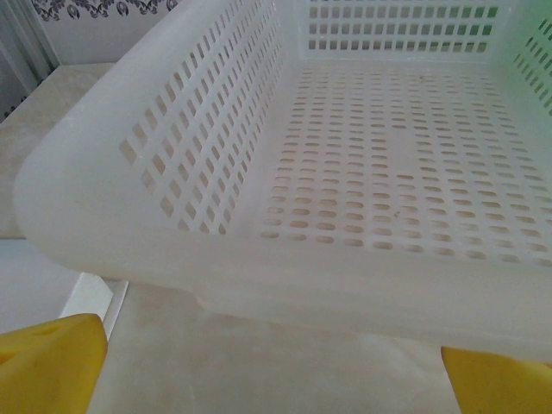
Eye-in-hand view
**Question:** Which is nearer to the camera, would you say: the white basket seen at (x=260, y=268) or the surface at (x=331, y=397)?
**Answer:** The white basket seen at (x=260, y=268)

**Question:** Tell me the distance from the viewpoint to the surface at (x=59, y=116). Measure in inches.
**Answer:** ~13in

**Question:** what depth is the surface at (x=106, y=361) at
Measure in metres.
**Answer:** ~0.16m

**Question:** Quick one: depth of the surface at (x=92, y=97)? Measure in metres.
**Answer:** ~0.12m

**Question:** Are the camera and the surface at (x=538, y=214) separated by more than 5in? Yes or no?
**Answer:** Yes

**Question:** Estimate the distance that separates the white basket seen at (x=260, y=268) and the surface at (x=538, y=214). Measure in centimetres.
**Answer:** ~20cm

